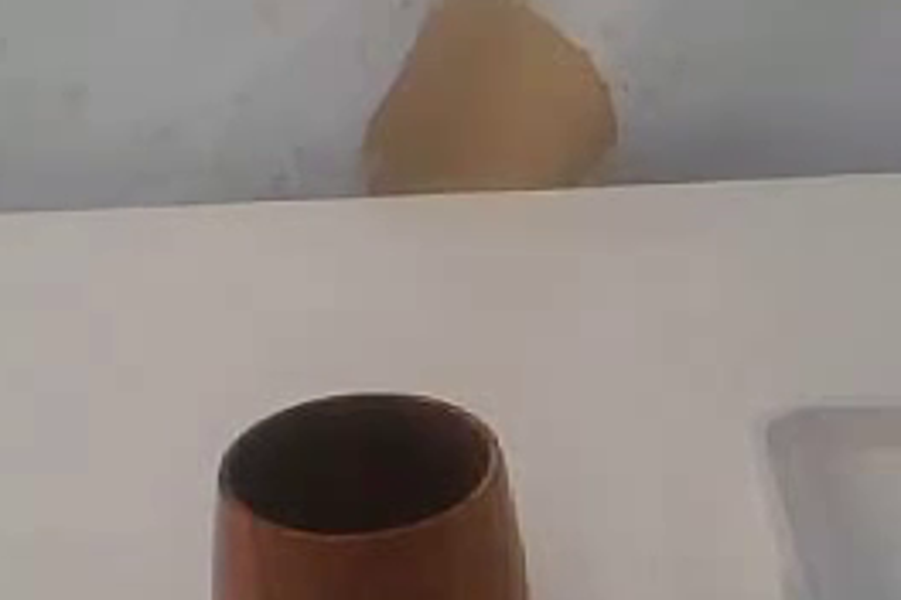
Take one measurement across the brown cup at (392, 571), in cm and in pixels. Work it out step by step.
Real span: about 7.1 cm
Edges: (215, 597), (523, 553)
Span in the image = sqrt((523 - 215)^2 + (597 - 553)^2) = 311 px
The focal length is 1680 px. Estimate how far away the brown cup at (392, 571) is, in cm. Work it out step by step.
Depth = focal length * real span / span in the image = 1680 * 7.1 / 311 = 38.4 cm
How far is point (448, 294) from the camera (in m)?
0.66
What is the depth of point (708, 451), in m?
0.54
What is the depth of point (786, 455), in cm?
52.9
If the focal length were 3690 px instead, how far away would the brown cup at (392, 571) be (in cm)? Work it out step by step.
Depth = focal length * real span / span in the image = 3690 * 7.1 / 311 = 84.2 cm
